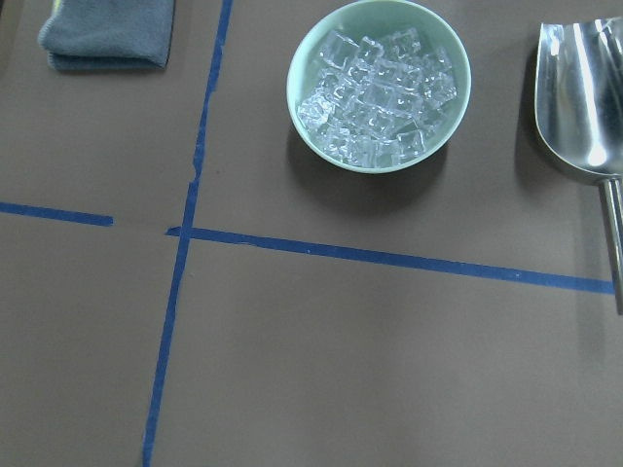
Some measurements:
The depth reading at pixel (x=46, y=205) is four hundred twenty-eight millimetres.
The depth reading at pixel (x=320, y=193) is three hundred ninety-one millimetres.
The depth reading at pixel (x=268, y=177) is three hundred ninety-nine millimetres.
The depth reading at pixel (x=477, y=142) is three hundred seventy-seven millimetres.
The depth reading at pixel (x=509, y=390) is three hundred fifty-two millimetres.
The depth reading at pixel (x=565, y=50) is three hundred fifty-nine millimetres.
